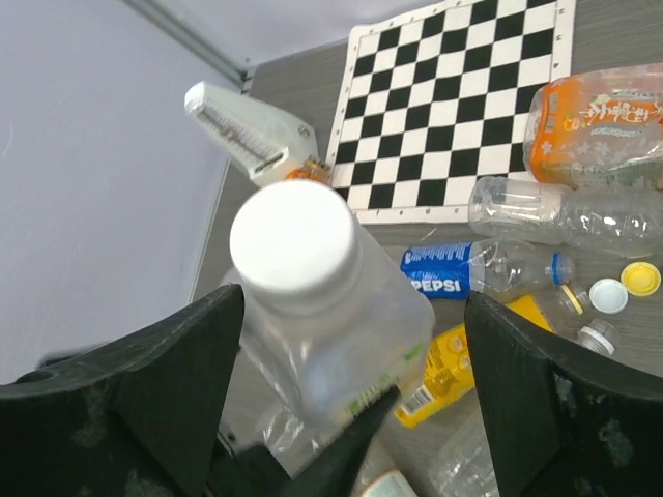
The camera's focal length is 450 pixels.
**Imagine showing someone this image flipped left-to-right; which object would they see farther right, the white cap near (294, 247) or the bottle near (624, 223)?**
The white cap.

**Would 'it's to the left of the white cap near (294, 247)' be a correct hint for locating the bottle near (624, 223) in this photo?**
No.

